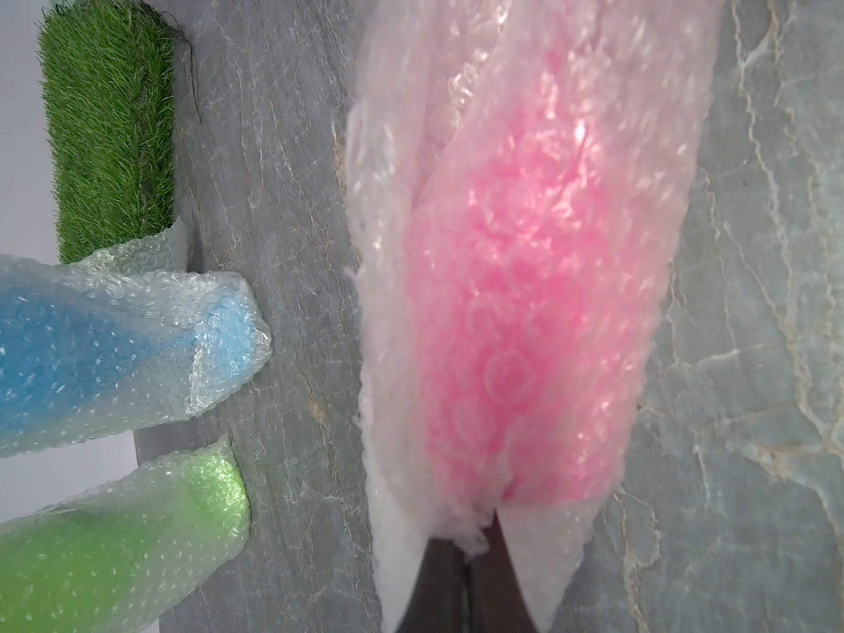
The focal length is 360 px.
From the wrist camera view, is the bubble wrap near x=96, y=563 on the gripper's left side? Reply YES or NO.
YES
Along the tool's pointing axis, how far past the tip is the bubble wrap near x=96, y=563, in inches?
2.7 in
